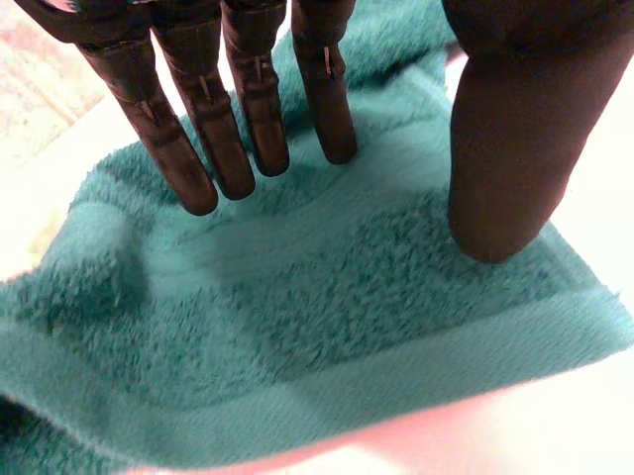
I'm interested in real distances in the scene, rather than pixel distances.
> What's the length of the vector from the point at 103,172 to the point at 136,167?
15 millimetres
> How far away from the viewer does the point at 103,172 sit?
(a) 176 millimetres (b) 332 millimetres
a
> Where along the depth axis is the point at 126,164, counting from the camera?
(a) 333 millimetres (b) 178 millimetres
b
